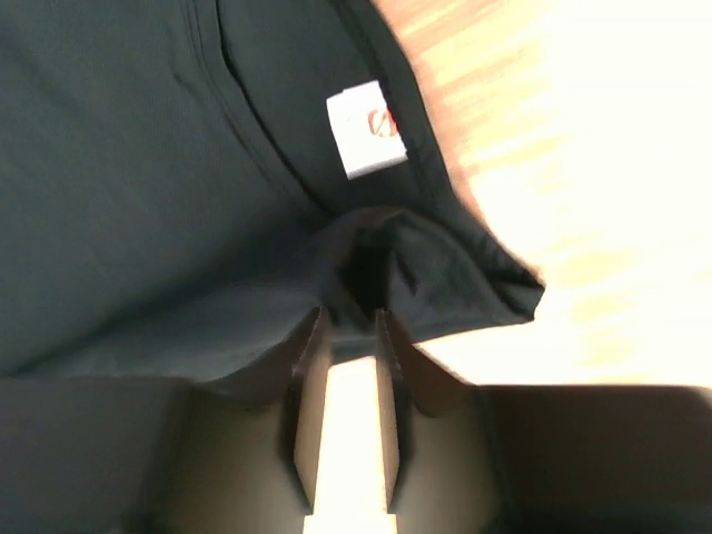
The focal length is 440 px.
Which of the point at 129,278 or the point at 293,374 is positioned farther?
the point at 129,278

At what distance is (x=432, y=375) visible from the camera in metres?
0.089

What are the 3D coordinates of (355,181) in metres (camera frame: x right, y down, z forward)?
(-0.001, -0.037, 0.191)

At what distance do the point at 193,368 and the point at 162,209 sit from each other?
0.101 meters

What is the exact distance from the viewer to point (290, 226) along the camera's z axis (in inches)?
8.31

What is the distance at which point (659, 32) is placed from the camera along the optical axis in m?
0.142

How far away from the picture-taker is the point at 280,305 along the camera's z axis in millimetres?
232

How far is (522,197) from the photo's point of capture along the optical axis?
0.180 metres

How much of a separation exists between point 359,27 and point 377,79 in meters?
0.019

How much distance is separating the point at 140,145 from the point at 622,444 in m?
0.225

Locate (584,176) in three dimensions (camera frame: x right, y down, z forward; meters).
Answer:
(0.089, -0.036, 0.170)

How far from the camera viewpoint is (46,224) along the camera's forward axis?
24.6 centimetres

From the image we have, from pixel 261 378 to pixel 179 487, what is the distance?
5.6cm

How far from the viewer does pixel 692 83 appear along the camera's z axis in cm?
14.7

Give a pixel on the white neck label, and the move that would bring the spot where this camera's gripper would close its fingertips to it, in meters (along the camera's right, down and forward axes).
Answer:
(366, 128), offset (0.006, -0.074, 0.028)

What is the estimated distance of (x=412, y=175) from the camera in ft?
0.597

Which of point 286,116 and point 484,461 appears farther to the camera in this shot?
point 286,116

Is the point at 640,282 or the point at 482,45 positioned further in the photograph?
the point at 640,282
